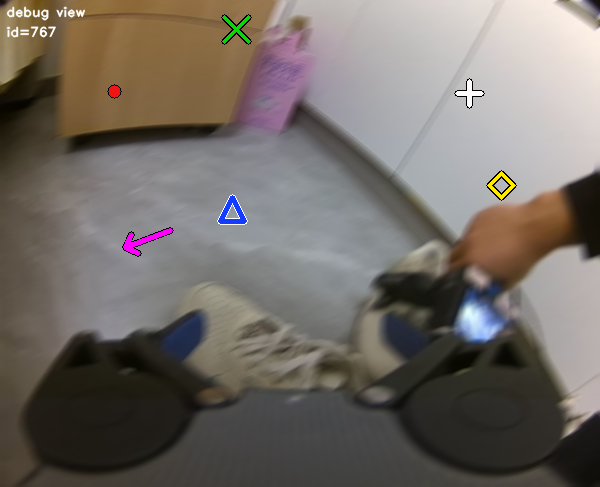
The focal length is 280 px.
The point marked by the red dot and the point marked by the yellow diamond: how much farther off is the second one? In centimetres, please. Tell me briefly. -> Something like 7.4 cm.
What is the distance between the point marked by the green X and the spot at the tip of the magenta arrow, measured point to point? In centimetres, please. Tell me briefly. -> Looks like 45.4 cm.
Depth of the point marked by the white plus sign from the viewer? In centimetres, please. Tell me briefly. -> Approximately 43.6 cm.
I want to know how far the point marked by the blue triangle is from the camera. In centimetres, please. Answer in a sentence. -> The depth is 46.7 cm.
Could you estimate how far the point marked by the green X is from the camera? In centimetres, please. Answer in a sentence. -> Its depth is about 42.0 cm.
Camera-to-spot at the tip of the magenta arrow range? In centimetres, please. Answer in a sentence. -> It's roughly 32.7 cm from the lens.
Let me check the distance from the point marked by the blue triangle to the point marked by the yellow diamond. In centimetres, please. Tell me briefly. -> 52.2 cm or so.
